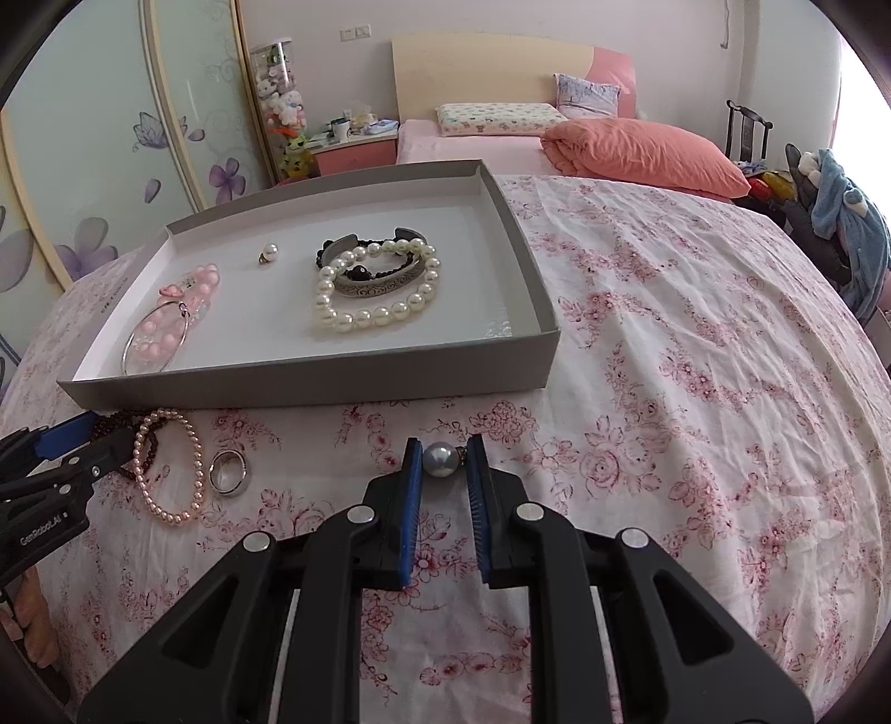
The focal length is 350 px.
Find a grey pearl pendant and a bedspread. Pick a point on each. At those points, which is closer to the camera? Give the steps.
Grey pearl pendant: pixel (441, 458), depth ≈ 12.0 cm
Bedspread: pixel (696, 346), depth ≈ 15.5 cm
Compare the depths: 12.0 < 15.5
Closer: grey pearl pendant
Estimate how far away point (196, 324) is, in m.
0.19
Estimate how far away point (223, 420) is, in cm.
14.2
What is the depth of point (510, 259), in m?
0.18
